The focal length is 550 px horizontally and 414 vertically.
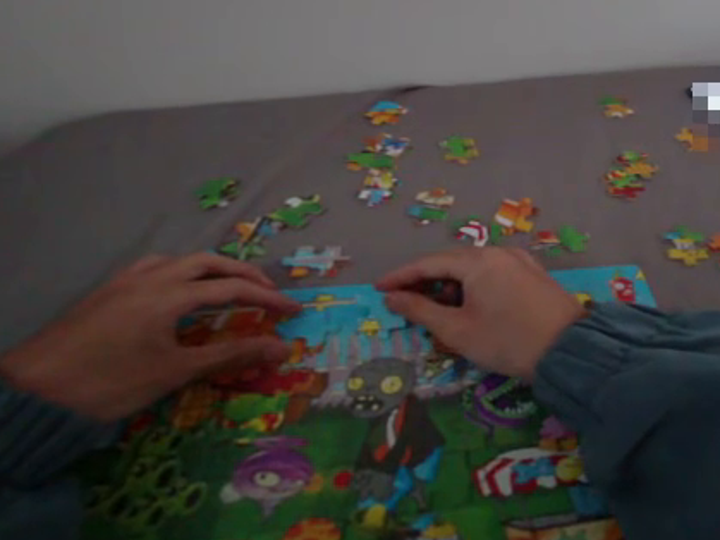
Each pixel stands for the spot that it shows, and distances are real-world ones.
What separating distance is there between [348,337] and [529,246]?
134 millimetres

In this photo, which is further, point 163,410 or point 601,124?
point 601,124

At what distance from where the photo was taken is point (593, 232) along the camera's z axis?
0.36 m

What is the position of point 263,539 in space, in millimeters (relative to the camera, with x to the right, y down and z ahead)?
(-33, 144, 291)

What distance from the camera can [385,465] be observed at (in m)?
0.30

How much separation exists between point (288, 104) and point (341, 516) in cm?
38.5

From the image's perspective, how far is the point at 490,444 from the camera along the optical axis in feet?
0.96

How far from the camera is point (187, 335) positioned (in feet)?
1.22

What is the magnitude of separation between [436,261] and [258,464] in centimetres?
14.4

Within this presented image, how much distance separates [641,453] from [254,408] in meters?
0.19

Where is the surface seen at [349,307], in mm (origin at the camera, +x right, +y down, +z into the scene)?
(-4, 28, 357)

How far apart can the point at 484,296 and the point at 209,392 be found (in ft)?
0.52

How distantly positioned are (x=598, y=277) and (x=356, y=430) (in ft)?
0.57

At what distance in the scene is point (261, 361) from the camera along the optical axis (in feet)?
1.11

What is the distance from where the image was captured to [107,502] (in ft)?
1.04

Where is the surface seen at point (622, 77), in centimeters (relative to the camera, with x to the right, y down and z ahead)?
(25.0, -24.7, 46.6)

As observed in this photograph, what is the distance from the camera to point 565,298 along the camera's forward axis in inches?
10.65

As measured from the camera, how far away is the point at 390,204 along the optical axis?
401mm

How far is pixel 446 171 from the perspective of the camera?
41.3 cm
